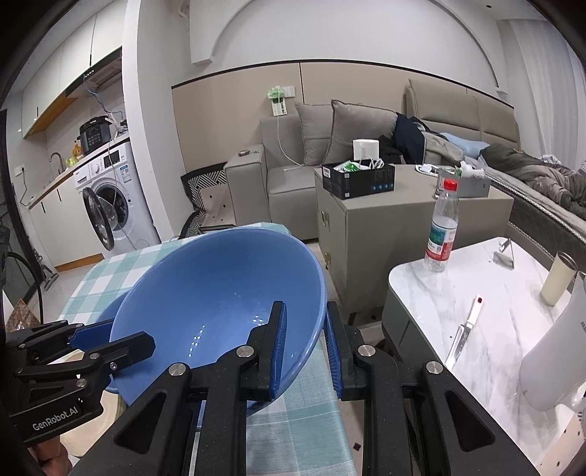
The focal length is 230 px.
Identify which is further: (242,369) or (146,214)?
(146,214)

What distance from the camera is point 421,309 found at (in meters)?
0.411

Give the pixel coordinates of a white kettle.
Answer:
(556,351)

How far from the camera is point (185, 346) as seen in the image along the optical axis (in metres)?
0.168

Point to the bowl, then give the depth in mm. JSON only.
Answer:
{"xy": [219, 293], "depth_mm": 196}

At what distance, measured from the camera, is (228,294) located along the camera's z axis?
0.644 ft

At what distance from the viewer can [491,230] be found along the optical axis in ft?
2.021

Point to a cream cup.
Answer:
[558, 280]

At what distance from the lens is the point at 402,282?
48.2cm

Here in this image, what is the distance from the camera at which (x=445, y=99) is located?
1365 mm

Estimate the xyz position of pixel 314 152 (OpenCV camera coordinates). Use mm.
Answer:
(72, -681, 1405)

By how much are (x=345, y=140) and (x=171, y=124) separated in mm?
1321

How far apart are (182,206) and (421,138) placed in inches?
67.88

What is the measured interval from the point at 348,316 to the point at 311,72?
1.720m

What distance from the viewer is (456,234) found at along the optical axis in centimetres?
59.2

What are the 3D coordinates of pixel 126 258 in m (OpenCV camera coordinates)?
(-0.539, 0.015, 0.525)

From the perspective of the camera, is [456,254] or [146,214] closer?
[456,254]

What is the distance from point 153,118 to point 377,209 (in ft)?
4.941

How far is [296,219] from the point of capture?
1169 mm

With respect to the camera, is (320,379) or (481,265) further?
(481,265)

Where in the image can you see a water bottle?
[441,234]

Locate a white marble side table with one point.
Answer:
(503, 323)

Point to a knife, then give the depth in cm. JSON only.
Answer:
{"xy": [463, 337], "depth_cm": 32.8}
